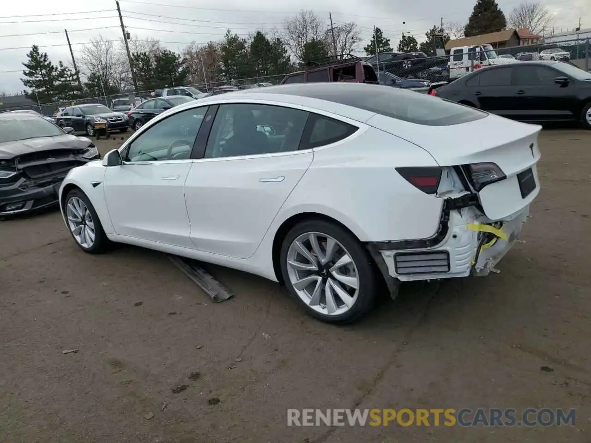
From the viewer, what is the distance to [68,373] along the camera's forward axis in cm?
309

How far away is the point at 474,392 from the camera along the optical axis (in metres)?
2.58

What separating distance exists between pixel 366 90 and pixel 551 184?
12.9ft

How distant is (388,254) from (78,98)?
2356 inches

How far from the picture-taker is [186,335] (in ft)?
11.3

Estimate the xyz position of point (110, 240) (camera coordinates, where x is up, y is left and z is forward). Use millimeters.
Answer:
(-200, 1974, 5066)

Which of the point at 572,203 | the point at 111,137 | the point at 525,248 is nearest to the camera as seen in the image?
the point at 525,248

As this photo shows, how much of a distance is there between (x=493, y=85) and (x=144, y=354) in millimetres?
10183

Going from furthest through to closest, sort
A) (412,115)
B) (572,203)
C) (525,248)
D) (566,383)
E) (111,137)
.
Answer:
(111,137), (572,203), (525,248), (412,115), (566,383)

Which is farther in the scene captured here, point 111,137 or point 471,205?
point 111,137

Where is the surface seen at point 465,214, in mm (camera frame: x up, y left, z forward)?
(42, -988, 2764)

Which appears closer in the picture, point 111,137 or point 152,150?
point 152,150

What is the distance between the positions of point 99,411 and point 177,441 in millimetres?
584

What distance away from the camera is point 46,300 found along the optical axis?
13.9ft

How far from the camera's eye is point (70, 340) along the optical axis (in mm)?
3512

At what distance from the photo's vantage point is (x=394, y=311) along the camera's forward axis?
11.5 feet

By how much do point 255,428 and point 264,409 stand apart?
16 centimetres

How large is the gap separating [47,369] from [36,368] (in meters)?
0.08

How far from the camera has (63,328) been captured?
3.70m

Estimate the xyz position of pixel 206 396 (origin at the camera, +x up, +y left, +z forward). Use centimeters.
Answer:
(-102, 52, 276)

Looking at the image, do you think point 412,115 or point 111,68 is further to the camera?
point 111,68

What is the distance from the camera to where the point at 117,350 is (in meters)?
3.33

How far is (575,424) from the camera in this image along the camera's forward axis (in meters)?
2.29
